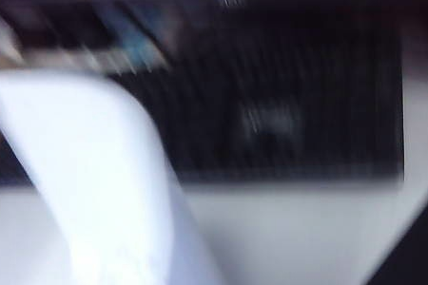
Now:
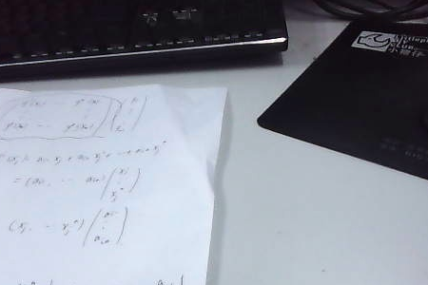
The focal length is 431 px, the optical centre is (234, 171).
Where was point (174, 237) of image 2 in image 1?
out of view
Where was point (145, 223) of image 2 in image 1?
out of view
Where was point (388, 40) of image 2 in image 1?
out of view
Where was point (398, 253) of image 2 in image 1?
out of view
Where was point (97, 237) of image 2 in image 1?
out of view
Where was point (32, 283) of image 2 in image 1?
out of view
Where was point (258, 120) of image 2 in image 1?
out of view
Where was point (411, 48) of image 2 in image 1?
out of view
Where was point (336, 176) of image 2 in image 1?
out of view
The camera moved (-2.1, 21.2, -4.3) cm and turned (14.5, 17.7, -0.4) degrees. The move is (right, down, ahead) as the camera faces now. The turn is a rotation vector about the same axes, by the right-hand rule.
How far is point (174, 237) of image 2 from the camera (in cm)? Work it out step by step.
In image 1: out of view, so can't triangulate
Depth ≈ 26.0 cm
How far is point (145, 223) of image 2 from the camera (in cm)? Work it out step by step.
In image 1: out of view, so can't triangulate
Depth ≈ 27.0 cm
